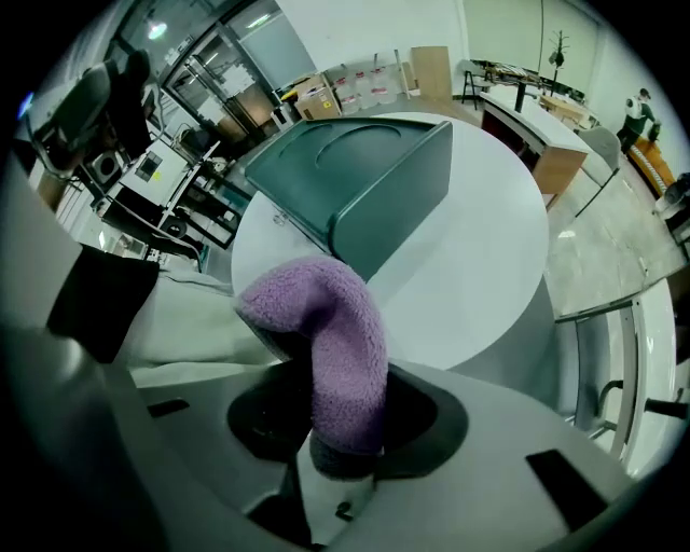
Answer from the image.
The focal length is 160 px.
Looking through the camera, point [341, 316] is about 7.4 cm away.
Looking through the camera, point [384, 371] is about 7.0 cm away.
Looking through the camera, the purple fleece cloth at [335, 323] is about 7.6 cm away.
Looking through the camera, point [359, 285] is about 7.6 cm away.
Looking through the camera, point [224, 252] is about 153.9 cm away.
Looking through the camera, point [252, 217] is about 28.0 cm away.
